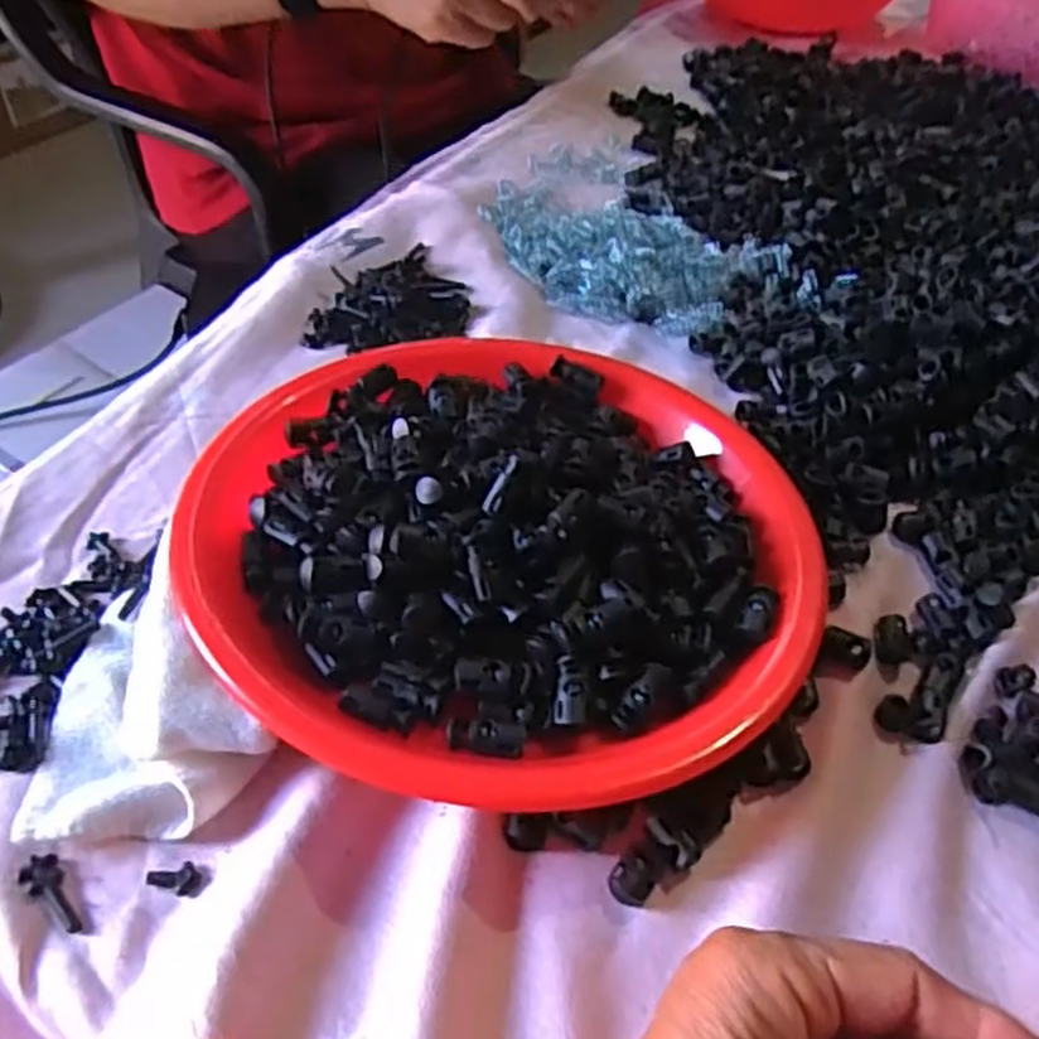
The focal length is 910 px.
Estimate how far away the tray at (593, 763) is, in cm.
38.2
